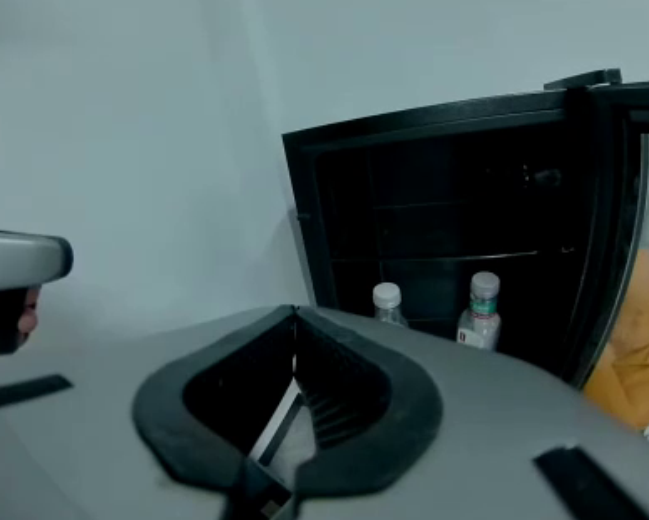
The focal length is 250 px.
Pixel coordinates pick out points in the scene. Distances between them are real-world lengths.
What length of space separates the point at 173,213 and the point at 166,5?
0.546 m

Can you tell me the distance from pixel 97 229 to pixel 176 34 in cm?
52.0

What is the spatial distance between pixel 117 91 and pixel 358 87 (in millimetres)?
540

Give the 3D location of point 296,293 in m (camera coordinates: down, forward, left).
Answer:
(0.105, 0.797, 0.084)

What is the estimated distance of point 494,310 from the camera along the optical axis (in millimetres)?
360

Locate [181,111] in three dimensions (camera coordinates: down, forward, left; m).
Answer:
(-0.341, 0.473, 0.345)

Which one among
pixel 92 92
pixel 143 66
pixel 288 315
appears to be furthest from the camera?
pixel 143 66

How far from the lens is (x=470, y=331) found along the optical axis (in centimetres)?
37.7

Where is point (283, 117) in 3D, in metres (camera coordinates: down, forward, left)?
(-0.367, 0.580, 0.105)

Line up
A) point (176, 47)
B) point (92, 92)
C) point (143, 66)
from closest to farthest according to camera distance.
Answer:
point (92, 92)
point (143, 66)
point (176, 47)

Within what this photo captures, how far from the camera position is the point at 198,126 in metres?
0.526

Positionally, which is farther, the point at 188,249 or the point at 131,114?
the point at 188,249

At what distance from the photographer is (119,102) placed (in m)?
0.336

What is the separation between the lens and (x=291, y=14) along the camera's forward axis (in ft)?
1.415

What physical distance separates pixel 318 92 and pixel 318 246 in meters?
0.429

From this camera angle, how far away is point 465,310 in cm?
39.0

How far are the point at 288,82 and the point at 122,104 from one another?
0.401 m

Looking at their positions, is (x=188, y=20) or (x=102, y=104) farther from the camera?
(x=188, y=20)

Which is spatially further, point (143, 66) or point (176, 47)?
point (176, 47)

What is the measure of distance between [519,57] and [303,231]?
60.3cm

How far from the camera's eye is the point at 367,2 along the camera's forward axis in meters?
0.384

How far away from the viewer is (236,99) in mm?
547

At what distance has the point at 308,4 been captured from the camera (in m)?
0.410
